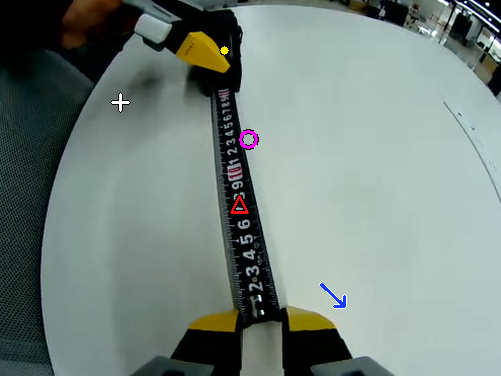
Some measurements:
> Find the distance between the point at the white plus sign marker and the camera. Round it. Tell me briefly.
It's roughly 23 cm from the lens.
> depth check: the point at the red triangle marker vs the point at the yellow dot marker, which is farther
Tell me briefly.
The point at the yellow dot marker is further away.
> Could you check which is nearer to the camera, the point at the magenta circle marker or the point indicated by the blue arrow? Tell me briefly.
The point indicated by the blue arrow is closest.
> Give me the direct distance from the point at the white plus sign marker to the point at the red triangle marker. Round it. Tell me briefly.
It's about 22 cm.
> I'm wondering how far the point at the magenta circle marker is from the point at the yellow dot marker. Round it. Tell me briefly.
About 9 cm.
